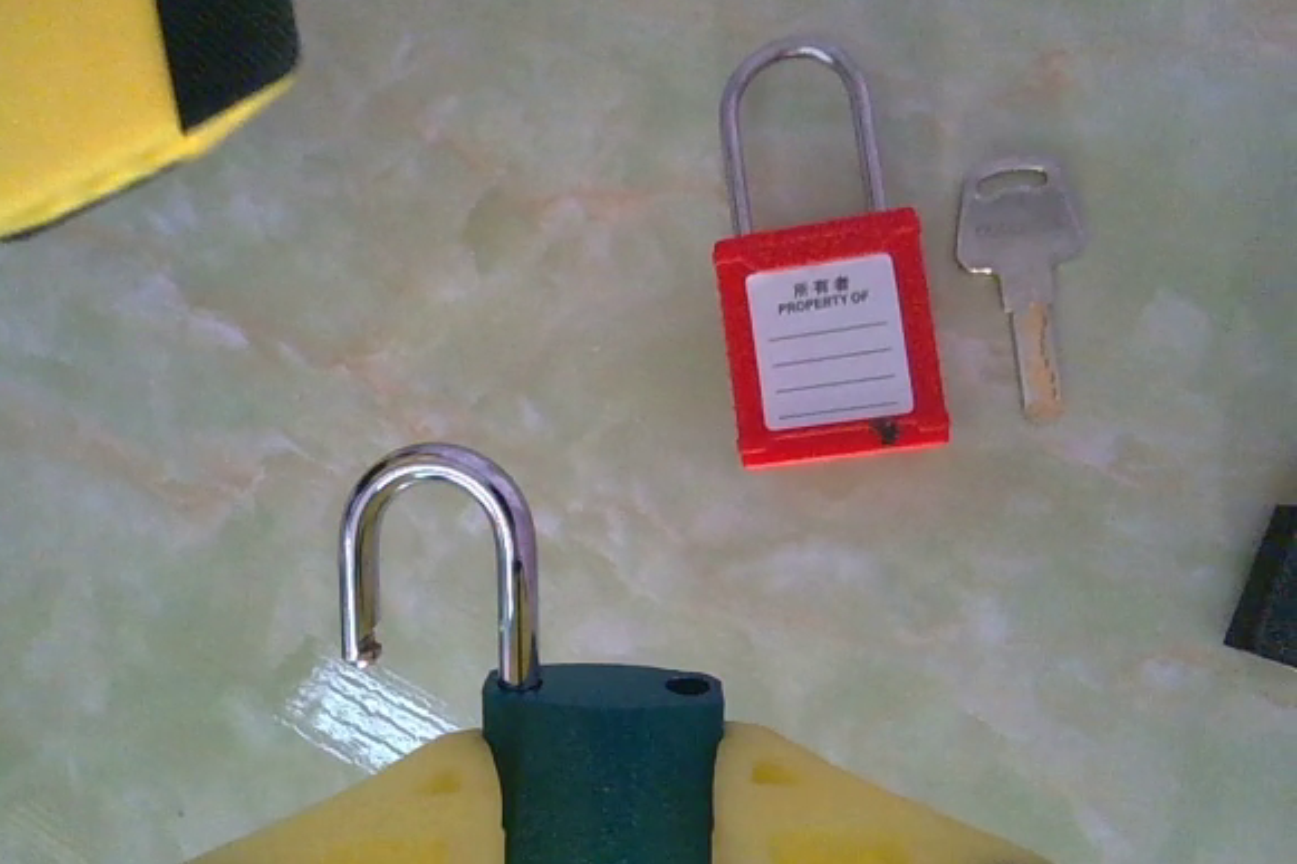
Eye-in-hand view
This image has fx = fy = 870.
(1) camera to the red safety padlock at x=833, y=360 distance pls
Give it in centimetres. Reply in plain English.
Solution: Relative to the camera, the red safety padlock at x=833, y=360 sits at a depth of 16.3 cm.
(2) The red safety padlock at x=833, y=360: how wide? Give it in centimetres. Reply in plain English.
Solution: A grasp on the red safety padlock at x=833, y=360 requires a jaw opening of about 3.7 cm.
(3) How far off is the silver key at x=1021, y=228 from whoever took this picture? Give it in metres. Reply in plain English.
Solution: Along the camera's viewing axis, the silver key at x=1021, y=228 is 0.174 m out.
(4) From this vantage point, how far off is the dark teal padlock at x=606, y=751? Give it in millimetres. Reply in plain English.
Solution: Looking through the camera, the dark teal padlock at x=606, y=751 is about 84 mm away.
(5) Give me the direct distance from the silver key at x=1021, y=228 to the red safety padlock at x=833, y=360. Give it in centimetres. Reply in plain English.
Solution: The segment joining the silver key at x=1021, y=228 and the red safety padlock at x=833, y=360 has a length of 5.1 cm.
